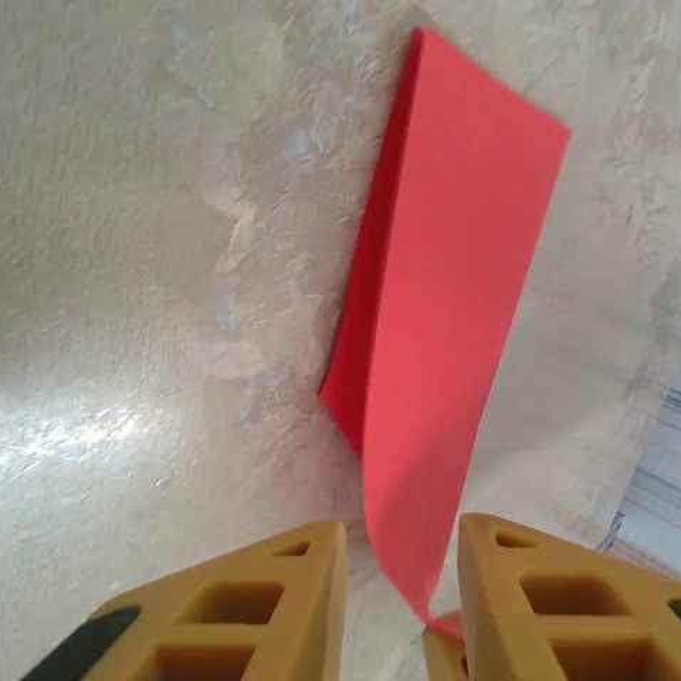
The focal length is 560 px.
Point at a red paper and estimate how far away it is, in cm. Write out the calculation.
Pixel: (470, 163)
Opposite edges: (367, 522), (493, 79)
Size in the image = √((493 − 367)² + (522 − 79)²) = 461 px
True size ≈ 14.8 cm
Distance from the camera = focal length × true size / size in the image = 560 × 14.8 / 461 = 18.0 cm
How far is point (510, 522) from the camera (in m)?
0.086
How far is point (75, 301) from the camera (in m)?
0.097
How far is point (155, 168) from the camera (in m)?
0.098
